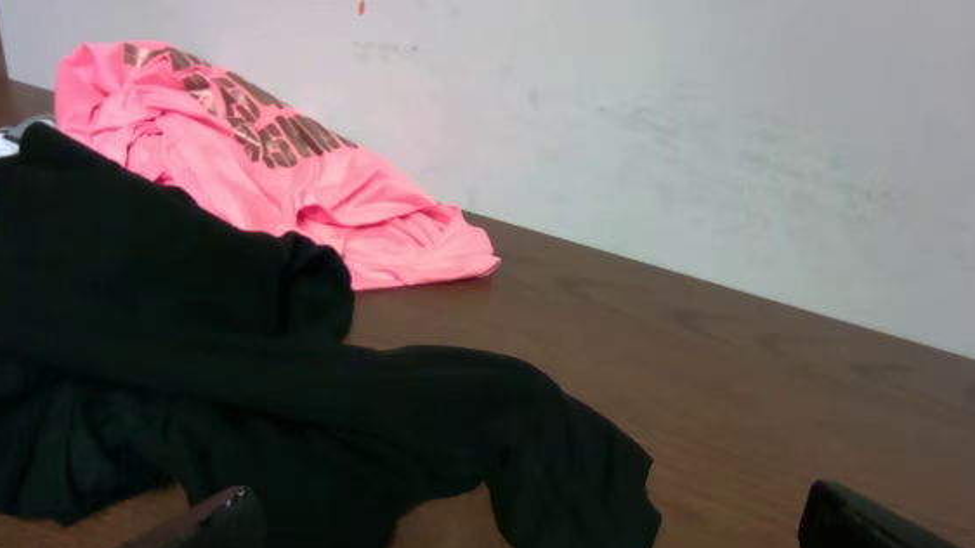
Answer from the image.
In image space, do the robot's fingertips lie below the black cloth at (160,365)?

Yes.

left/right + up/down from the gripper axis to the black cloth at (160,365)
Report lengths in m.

To line the gripper up with the black cloth at (160,365) in its own frame, it should move 0.146 m to the left and 0.047 m down.

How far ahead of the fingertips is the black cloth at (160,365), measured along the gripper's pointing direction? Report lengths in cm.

12.4 cm more.

